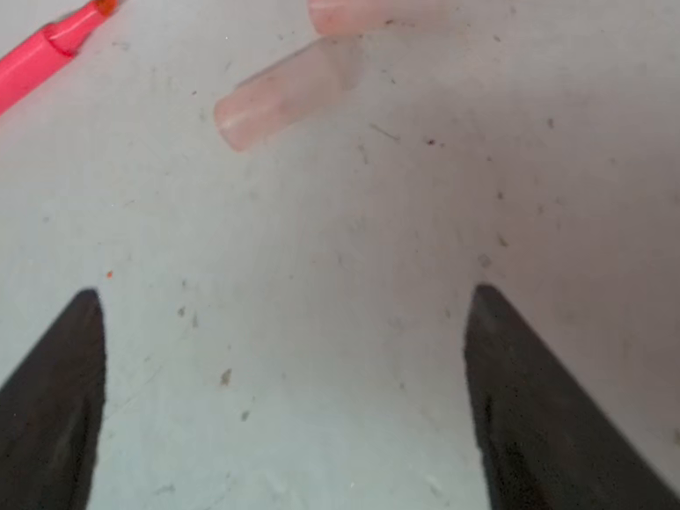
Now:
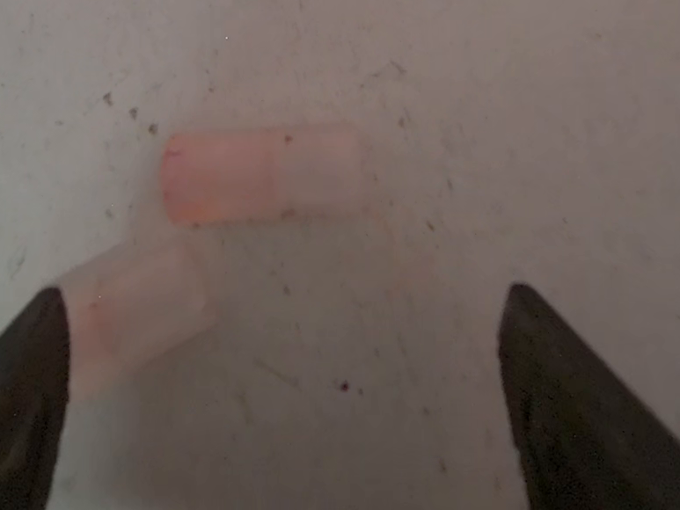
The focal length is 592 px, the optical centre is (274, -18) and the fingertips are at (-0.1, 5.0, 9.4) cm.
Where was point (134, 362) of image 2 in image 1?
[293, 124]
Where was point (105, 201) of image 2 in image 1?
[278, 29]
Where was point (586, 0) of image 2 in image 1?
out of view
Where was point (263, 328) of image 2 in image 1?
[377, 105]
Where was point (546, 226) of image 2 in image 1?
[588, 36]
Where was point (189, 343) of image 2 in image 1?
[328, 112]
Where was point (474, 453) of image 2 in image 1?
[524, 187]
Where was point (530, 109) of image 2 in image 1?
out of view
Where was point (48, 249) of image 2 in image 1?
[244, 58]
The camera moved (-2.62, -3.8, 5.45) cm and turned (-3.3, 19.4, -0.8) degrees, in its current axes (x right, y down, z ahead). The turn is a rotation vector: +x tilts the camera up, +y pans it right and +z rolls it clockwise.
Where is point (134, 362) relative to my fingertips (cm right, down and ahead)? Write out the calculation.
In image 1: (293, 124)
Lens distortion: small
With the camera's turn undone = (293, 124) rotated by (3.3, -19.4, 0.8) degrees = (86, 93)
Shift in y = 93 - 362 = -269 px
Pixels from centre = 93 - (-18) = 111 px
Depth = (focal length * move down - pixels from centre * move ahead) / shift = (592 * (-3.8) - 111 * 5.45) / (-269) = (-2249.6 - 604.95) / (-269) = -2854.55 / (-269) = 10.6 cm
Right of the camera: about -2.5 cm
Down from the camera: about 6.4 cm
From the fingertips = (right, down, depth) - fingertips = (-2.5, 6.4, 10.6) - (-0.1, 5.0, 9.4) = (-2.4, 1.4, 1.2) cm
Between the fingers? maybe
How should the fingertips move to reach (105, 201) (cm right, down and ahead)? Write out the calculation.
In image 1: (278, 29)
Lens distortion: small
With the camera's turn undone = (278, 29) rotated by (3.3, -19.4, 0.8) degrees = (70, -5)
Shift in y = -5 - 201 = -206 px
Pixels from centre = -5 - (-18) = 13 px
Depth = (focal length * move down - pixels from centre * move ahead) / shift = (592 * (-3.8) - 13 * 5.45) / (-206) = (-2249.6 - 70.85) / (-206) = -2320.45 / (-206) = 11.3 cm
Right of the camera: about -3.2 cm
Down from the camera: about 3.9 cm
From the fingertips = (right, down, depth) - fingertips = (-3.2, 3.9, 11.3) - (-0.1, 5.0, 9.4) = (-3.1, -1.1, 1.9) cm
Between the fingers? no
